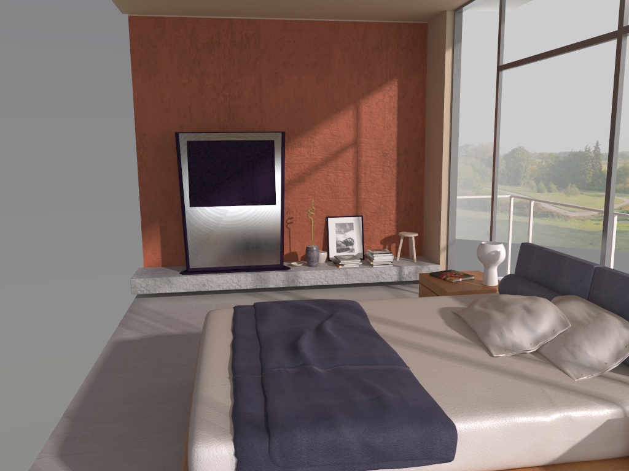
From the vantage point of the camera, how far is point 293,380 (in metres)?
2.55

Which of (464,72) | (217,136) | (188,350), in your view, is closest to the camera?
(188,350)

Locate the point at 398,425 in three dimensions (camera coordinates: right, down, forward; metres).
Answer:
(0.33, 0.76, 2.17)

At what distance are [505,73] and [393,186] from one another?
17.2m

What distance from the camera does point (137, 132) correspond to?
627 cm

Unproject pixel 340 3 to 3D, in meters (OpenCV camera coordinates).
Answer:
(0.27, -2.43, 5.70)

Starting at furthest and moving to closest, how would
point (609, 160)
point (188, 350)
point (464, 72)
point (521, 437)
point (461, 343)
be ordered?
1. point (464, 72)
2. point (188, 350)
3. point (609, 160)
4. point (461, 343)
5. point (521, 437)

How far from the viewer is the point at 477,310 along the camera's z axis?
11.0ft

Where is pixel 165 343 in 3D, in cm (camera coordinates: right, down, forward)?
(-130, 94, 475)

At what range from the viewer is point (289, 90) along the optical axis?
6462 millimetres

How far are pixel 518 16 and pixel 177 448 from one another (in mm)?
22231

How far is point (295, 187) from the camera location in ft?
21.8

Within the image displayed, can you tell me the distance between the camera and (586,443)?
2.32 meters

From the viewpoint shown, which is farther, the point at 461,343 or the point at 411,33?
the point at 411,33

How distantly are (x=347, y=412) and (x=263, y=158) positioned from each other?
14.0 feet

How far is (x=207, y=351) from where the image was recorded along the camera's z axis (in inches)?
118

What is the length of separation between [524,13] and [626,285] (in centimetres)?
2105

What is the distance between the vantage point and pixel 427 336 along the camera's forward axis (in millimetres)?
3194

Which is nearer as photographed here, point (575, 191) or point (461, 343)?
point (461, 343)

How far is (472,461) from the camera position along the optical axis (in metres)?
2.25

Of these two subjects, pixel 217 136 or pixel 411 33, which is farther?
pixel 411 33

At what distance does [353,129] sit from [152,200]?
2553 millimetres

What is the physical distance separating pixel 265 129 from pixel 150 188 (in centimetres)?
153
